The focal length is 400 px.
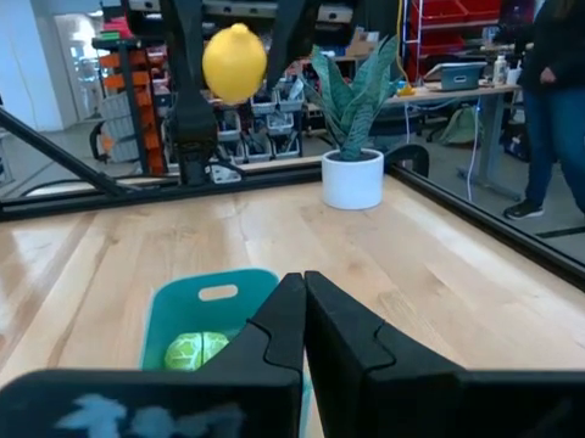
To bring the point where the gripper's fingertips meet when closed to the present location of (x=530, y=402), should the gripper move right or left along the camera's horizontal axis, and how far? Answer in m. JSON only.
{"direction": "right", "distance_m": 0.019}

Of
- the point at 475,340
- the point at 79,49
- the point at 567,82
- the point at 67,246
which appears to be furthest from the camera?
the point at 79,49

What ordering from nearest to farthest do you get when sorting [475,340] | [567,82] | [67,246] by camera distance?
[475,340] → [67,246] → [567,82]

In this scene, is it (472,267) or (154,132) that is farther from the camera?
(154,132)

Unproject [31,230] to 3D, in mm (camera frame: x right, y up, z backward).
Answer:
(-391, -17, -555)

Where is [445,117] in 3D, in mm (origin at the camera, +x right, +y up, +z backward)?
(1373, 921, -3664)

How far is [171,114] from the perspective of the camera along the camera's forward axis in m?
0.646

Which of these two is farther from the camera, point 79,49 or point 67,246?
point 79,49

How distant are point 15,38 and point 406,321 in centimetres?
462.5

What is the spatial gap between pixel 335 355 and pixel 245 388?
0.041 m

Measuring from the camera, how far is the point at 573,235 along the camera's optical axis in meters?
2.065

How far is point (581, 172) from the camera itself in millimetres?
2010

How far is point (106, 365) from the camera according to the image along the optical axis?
302mm

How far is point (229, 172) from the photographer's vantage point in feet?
2.259

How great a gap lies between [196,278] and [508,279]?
0.303 meters

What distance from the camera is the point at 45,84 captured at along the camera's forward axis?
3.781 meters

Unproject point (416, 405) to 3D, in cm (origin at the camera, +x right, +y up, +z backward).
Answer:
(1.3, -2.0, -4.3)

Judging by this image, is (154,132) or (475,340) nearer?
(475,340)

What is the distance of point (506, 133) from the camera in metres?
3.354

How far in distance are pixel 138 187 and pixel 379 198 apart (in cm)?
39.4

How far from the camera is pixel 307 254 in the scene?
0.462 metres

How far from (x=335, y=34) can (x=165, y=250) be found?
1.031 ft

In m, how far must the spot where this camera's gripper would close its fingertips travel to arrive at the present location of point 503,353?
0.267

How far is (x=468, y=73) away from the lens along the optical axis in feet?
7.118

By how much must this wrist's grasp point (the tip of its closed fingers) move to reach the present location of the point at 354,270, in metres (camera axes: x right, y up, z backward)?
(0.063, -0.037, -0.318)

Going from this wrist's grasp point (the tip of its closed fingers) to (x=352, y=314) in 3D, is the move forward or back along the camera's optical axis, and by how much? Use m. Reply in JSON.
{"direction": "back", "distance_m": 0.032}

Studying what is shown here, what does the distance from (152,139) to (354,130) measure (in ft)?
6.294
